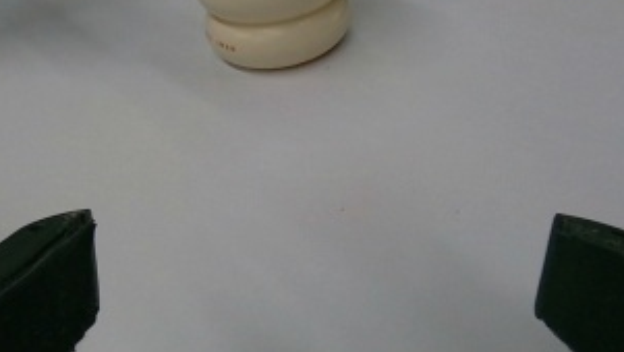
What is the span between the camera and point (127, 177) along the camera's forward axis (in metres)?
0.245

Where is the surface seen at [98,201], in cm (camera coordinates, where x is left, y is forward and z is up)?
(11.6, 23.3, -1.4)

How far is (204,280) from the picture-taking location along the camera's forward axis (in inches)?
7.58

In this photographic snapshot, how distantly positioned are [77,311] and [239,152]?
181 mm

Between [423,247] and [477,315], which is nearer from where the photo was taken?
[477,315]

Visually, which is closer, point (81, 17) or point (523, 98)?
point (523, 98)

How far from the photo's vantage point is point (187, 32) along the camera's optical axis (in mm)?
363

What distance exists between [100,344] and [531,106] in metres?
0.242

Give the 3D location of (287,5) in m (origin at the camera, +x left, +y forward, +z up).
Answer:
(0.015, 0.270, 0.101)

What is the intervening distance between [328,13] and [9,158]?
22.3cm

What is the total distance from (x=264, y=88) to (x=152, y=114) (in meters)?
0.075

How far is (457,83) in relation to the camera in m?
0.274

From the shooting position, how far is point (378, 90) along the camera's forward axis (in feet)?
0.914

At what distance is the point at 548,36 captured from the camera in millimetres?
300

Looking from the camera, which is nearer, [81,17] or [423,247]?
[423,247]

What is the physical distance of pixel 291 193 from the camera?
22.5cm

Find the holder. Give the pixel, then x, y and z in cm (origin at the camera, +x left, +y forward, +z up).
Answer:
(272, 7), at (2.4, 26.9, 10.0)

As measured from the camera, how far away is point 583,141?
0.755 feet
